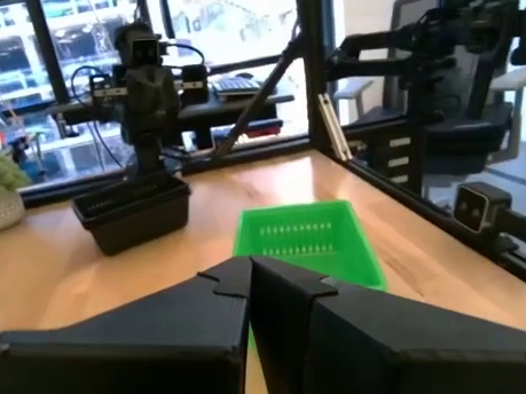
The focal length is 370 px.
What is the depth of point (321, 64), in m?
0.779
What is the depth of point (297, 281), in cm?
7.6
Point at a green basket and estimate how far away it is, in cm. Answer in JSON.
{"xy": [309, 235], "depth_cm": 40.7}
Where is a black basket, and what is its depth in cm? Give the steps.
Location: (134, 211)
Endpoints: (86, 229), (189, 193)
Span in pixels = √((189 - 86)² + (229 - 193)²) = 109 px
Actual span ≈ 15.0 cm
Distance = focal length · actual span / span in pixels = 370 · 15.0 / 109 = 50.9 cm
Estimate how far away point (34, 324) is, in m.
0.413
